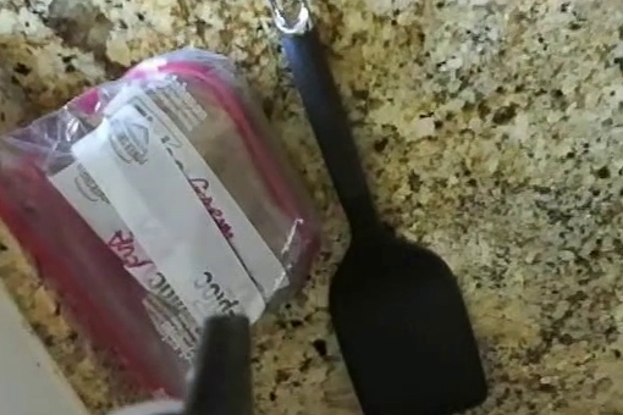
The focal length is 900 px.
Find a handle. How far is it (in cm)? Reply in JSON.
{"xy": [304, 51], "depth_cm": 52.1}
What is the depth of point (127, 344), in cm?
53.8
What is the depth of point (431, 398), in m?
0.684
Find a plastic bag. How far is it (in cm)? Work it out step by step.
Pixel: (142, 188)
Edges: (78, 97), (249, 318)
Size in the image = sqrt((249 - 78)^2 + (318 - 97)^2) = 279 px
Actual size: about 16.5 cm
Distance = focal length * actual size / size in the image = 900 * 16.5 / 279 = 53.2 cm
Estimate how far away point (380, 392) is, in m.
0.679
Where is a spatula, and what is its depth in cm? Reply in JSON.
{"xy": [397, 304], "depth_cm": 63.3}
